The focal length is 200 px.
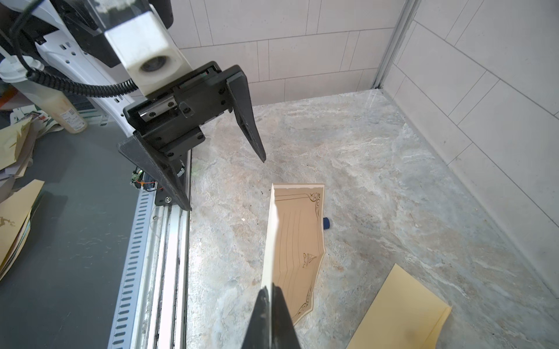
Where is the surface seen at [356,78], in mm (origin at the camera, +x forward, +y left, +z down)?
(777, -345, -407)

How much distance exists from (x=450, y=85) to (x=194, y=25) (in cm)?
73.6

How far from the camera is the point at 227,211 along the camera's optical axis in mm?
493

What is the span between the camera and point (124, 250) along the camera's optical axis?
0.443 meters

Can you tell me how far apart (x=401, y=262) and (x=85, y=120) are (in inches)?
40.19

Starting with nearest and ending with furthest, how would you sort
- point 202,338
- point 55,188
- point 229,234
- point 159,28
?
point 159,28, point 202,338, point 229,234, point 55,188

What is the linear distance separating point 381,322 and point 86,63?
70.4 cm

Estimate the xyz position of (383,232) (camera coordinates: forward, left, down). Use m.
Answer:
(0.458, -0.266, 0.098)

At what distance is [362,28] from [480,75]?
35.5cm

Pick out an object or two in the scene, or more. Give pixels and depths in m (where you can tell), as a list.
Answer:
- blue cap (327,222)
- yellow-tan envelope (402,314): 0.374 m

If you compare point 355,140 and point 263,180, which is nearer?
point 263,180

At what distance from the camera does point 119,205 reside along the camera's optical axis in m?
0.504

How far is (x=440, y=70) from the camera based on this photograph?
56.2cm

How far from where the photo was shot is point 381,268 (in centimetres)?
41.8

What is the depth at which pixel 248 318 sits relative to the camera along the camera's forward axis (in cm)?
37.5

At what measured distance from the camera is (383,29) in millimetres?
659

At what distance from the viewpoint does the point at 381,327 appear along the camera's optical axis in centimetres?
36.3

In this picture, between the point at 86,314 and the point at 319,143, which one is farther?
the point at 319,143
